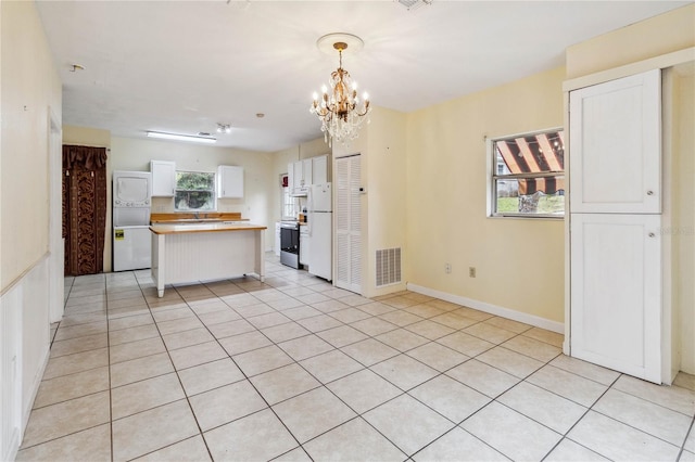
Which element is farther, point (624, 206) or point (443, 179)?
point (443, 179)

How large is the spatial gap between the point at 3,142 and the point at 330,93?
3.07m

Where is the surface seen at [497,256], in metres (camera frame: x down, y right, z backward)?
(0.29, 1.72, -3.84)

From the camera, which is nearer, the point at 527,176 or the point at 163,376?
the point at 163,376

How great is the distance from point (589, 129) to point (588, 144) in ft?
0.39

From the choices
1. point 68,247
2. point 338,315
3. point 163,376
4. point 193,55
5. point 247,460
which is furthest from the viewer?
point 68,247

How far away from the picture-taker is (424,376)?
2484mm

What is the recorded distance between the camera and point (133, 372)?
2.54 metres

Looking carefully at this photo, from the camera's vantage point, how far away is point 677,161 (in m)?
2.49

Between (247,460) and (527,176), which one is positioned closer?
(247,460)

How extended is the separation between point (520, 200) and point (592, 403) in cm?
217

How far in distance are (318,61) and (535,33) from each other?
6.08 ft

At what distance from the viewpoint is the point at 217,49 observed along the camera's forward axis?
297 centimetres

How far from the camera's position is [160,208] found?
23.5 feet

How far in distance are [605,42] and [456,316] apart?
112 inches

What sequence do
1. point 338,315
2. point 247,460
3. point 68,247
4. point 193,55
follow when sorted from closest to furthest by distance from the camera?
point 247,460
point 193,55
point 338,315
point 68,247

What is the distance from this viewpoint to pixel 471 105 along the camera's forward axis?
4.03 meters

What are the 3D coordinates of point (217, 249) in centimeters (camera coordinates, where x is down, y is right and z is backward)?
(30, -206, -534)

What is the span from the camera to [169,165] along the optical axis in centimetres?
698

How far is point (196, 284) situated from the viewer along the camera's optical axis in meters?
5.38

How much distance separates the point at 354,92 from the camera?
289cm

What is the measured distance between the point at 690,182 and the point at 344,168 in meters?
3.61

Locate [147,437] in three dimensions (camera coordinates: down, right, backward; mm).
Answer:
(1121, -1085, -1825)
